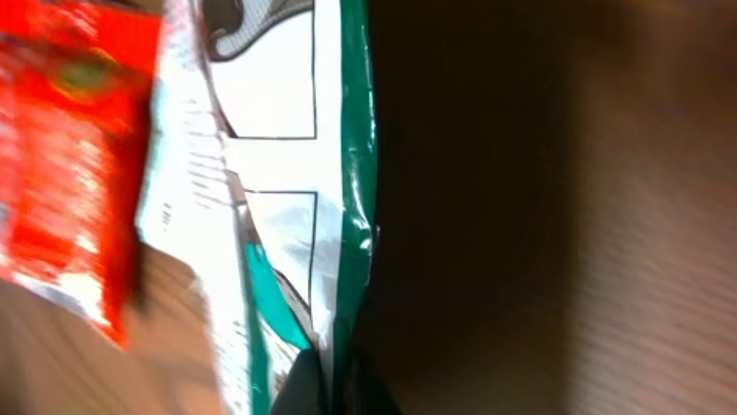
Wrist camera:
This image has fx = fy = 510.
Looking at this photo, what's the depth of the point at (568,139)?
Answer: Approximately 15.9 cm
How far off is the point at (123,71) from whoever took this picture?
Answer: Approximately 21.9 cm
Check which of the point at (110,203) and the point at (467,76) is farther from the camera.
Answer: The point at (110,203)
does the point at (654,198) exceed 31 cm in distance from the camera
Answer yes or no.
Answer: No
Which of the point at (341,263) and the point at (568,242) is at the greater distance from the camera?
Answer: The point at (568,242)
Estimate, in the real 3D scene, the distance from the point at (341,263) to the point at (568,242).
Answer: Approximately 9.5 cm
